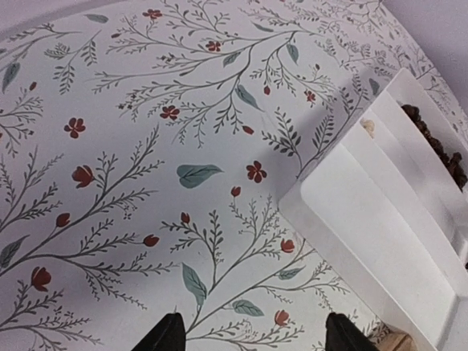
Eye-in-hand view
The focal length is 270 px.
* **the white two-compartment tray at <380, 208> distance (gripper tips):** 19.4 centimeters
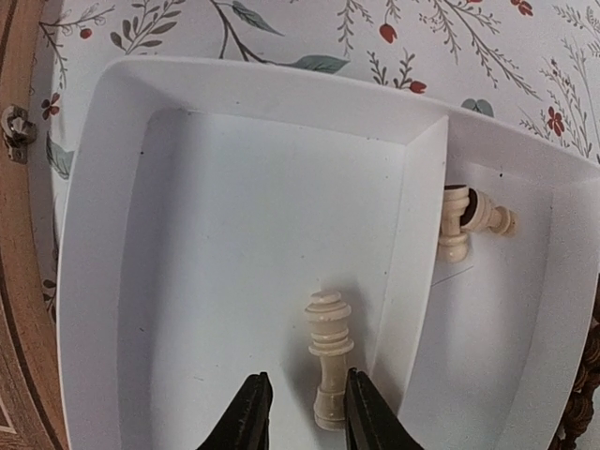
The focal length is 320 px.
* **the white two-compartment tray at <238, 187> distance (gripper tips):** 7.1 centimeters
